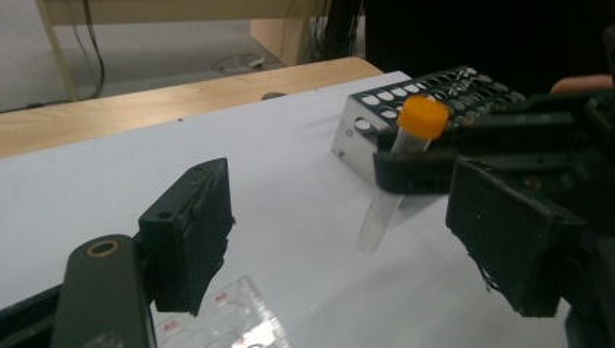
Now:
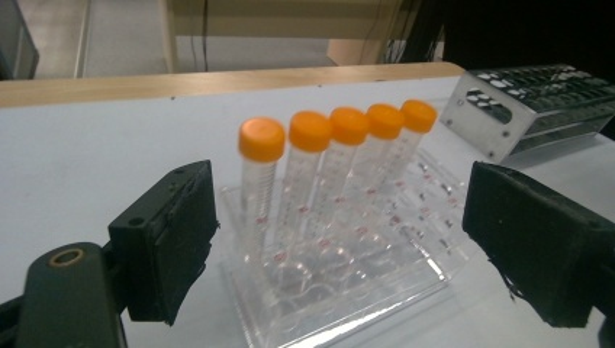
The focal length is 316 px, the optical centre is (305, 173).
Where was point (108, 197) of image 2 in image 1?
out of view
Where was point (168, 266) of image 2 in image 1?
on the gripper
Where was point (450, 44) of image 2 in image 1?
[370, 22]
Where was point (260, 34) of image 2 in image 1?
[163, 18]
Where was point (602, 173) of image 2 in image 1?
hidden
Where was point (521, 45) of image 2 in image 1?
[436, 24]
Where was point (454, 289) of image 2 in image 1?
out of view
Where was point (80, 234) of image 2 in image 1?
out of view
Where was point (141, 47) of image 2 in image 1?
[19, 36]
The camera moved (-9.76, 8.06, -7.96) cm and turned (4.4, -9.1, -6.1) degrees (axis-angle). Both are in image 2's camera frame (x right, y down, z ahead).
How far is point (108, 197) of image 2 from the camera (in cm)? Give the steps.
Same point in image 1: out of view, so can't triangulate
Depth ≈ 24.3 cm
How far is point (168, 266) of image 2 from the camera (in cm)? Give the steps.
Same point in image 1: it moves with the camera, so can't triangulate
Depth ≈ 6.9 cm
